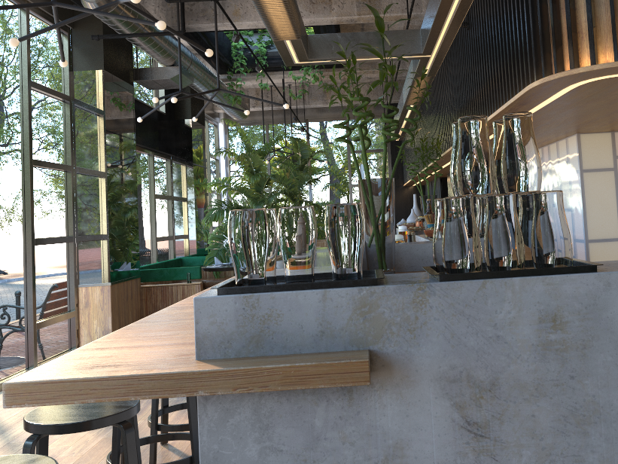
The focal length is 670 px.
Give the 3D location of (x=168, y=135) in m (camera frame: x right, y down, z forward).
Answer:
(-2.39, -1.65, 11.60)

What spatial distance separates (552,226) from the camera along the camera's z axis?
1646 millimetres

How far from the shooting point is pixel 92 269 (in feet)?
26.6

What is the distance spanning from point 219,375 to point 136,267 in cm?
768

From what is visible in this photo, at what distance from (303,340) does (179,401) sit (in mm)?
4146

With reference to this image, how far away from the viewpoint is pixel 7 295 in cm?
672

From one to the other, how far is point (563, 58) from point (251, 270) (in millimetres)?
2422

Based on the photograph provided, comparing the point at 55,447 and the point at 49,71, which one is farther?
the point at 49,71

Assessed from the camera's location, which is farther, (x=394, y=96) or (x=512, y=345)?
(x=394, y=96)

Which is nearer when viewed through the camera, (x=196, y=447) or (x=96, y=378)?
(x=96, y=378)

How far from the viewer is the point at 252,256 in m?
1.71

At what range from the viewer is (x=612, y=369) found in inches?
63.3

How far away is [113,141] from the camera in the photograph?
8275 millimetres

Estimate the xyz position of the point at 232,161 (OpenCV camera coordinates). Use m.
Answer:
(-1.82, -1.71, 16.28)

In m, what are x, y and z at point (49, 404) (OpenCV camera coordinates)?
(-0.57, 0.38, 1.60)

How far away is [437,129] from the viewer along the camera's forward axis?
8.26 metres

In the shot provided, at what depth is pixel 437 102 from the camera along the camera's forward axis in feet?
26.8

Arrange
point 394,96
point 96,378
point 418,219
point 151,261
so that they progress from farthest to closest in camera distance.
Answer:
point 394,96, point 151,261, point 418,219, point 96,378

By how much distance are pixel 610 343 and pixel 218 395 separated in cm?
96

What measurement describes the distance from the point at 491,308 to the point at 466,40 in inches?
182

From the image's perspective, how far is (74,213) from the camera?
809cm

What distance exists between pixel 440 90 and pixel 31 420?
619 centimetres

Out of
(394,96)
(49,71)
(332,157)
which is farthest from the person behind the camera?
(332,157)
